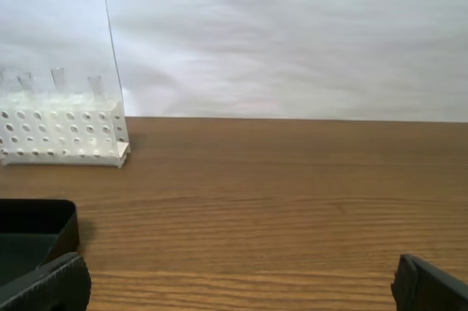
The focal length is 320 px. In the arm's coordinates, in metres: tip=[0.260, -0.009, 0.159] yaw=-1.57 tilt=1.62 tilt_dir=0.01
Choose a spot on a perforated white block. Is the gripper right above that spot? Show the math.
Perforated white block: pixel (66, 129)
Spot straight below the gripper: below the picture
Error right in the picture ≈ -0.265 m
Error up in the picture ≈ 0.320 m
Picture right, in the arm's axes = (cos(yaw), sin(yaw)) = (cos(-1.57), sin(-1.57)) = (0.001, -1.000)
Picture up, in the arm's axes = (-sin(yaw), cos(yaw)) = (1.000, 0.001)
Move = error right · picture right + error up · picture up = -0.265 · (0.001, -1.000) + 0.320 · (1.000, 0.001) = (0.320, 0.265) m
New position = tip + move = (0.260, -0.009) + (0.320, 0.265) = (0.580, 0.256) m
Distance to move = √(0.320² + 0.265²) = 0.415 m
Lined up (within 0.02 m)? 0.415 ≥ 0.02, so no
